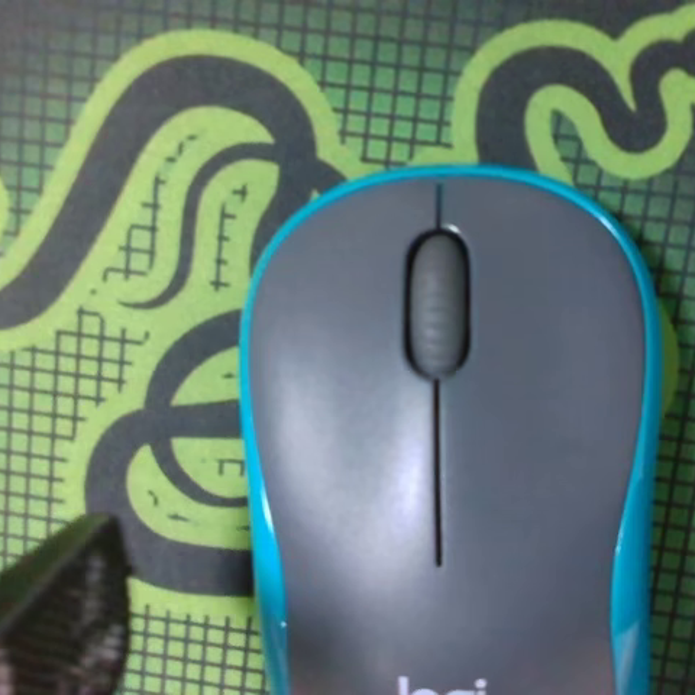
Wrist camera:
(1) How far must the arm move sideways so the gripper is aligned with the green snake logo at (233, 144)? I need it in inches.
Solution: left by 1.2 inches
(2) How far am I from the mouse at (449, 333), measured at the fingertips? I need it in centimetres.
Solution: 3.2 centimetres
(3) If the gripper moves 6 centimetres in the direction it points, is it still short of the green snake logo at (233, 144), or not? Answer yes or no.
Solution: no
